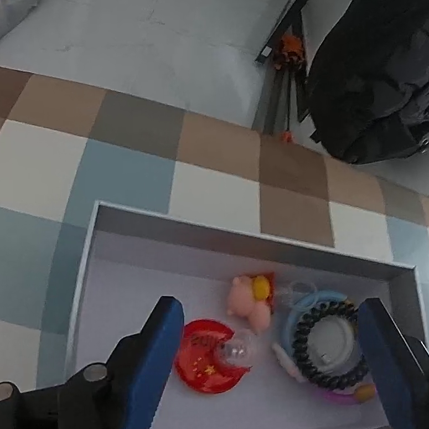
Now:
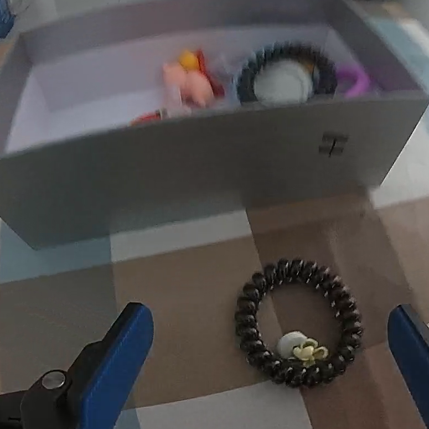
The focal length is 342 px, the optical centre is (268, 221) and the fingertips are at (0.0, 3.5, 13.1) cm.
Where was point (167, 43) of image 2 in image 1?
[245, 260]
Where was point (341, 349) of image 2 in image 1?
out of view
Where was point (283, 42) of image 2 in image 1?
[343, 301]
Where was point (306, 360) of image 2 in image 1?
out of view
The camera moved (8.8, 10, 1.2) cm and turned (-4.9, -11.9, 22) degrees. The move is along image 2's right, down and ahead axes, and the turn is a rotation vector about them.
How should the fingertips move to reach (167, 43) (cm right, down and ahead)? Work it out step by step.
Match in image 1: (245, 260)
Lens distortion: too large to triangulate
Depth by eye ≈ 16.5 cm
Right of the camera ≈ -5.6 cm
Down from the camera ≈ -9.8 cm
Offset = (right, down, depth) - fingertips = (-5.6, -9.8, 16.5) - (0.0, 3.5, 13.1) = (-5.6, -13.3, 3.4) cm
Between the fingers? no
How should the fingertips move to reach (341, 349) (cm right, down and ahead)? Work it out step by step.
Match in image 1: out of view, so can't triangulate
Depth by eye ≈ 12.2 cm
Right of the camera ≈ 2.8 cm
Down from the camera ≈ 4.9 cm
Offset = (right, down, depth) - fingertips = (2.8, 4.9, 12.2) - (0.0, 3.5, 13.1) = (2.8, 1.4, -0.9) cm
Between the fingers? maybe
